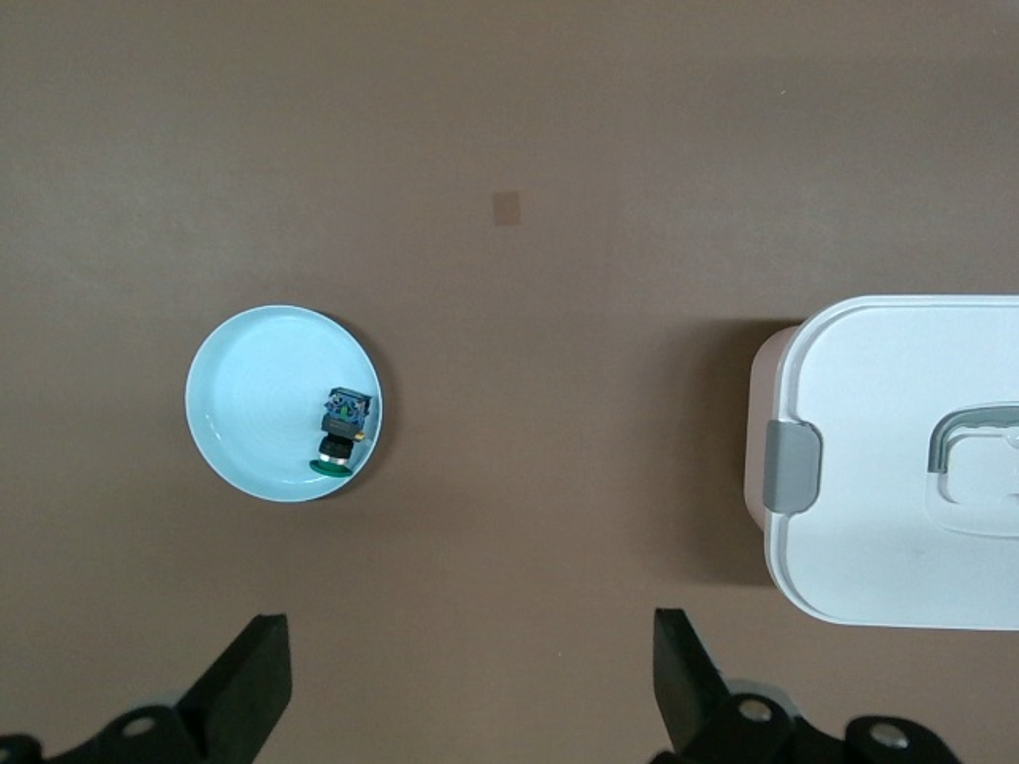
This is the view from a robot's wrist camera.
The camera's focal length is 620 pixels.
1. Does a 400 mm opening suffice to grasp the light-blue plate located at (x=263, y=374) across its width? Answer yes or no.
Yes
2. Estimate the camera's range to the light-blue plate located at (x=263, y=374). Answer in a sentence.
The depth of the light-blue plate located at (x=263, y=374) is 58.6 cm.
